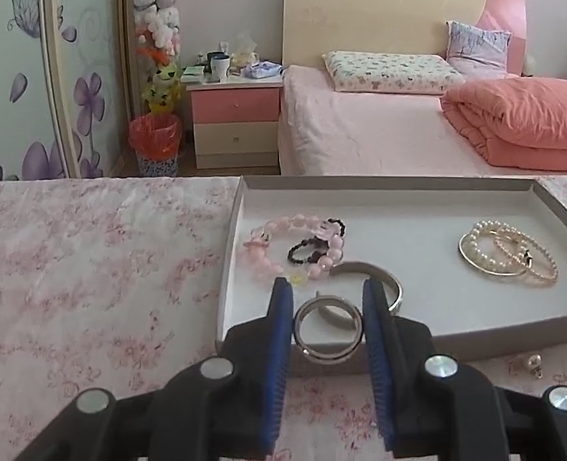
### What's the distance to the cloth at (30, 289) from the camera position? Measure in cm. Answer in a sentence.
Relative to the camera, the cloth at (30, 289) sits at a depth of 30.3 centimeters.

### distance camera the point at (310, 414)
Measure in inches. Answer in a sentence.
The point at (310, 414) has a depth from the camera of 8.9 inches.

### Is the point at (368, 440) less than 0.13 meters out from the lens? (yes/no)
no

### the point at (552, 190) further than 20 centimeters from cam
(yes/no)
yes

